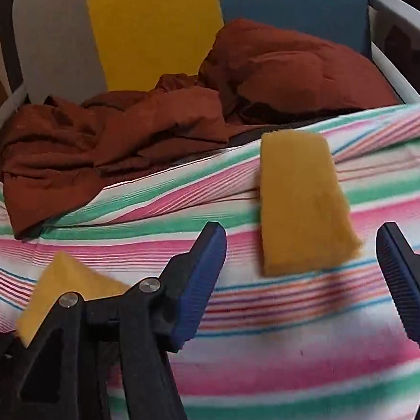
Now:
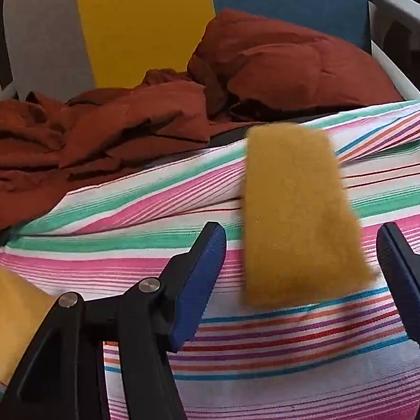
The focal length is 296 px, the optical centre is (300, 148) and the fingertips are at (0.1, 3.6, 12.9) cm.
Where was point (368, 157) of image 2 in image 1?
[363, 154]
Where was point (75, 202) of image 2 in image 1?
[110, 196]
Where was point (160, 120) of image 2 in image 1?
[185, 125]
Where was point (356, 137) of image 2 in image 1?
[353, 138]
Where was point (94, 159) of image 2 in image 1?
[126, 158]
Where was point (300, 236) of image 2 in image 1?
[306, 224]
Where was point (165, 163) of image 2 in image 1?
[190, 161]
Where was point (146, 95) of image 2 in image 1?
[168, 101]
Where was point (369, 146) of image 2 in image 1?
[364, 145]
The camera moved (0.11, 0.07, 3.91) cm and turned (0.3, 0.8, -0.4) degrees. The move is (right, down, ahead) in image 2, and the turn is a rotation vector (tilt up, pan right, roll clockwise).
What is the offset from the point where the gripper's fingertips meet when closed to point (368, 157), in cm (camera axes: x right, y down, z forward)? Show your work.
In image 1: (363, 154)
Lens distortion: small
Corrected for the turn = (363, 154) rotated by (-0.3, -0.8, 0.4) degrees = (359, 156)
Shift in x = 359 − 368 = -9 px, too small to triangulate
Estimated depth ≈ 19.8 cm
Right of the camera ≈ 4.7 cm
Down from the camera ≈ 0.6 cm
Offset = (right, down, depth) − fingertips = (4.7, 0.6, 19.8) − (0.1, 3.6, 12.9) = (4.6, -3.0, 6.9) cm
Between the fingers? no
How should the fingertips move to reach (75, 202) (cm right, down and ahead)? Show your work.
In image 1: (110, 196)
Lens distortion: too large to triangulate
Estimated depth ≈ 16.3 cm
Right of the camera ≈ -15.9 cm
Down from the camera ≈ 3.9 cm
Offset = (right, down, depth) − fingertips = (-15.9, 3.9, 16.3) − (0.1, 3.6, 12.9) = (-16.0, 0.3, 3.4) cm
Between the fingers? no
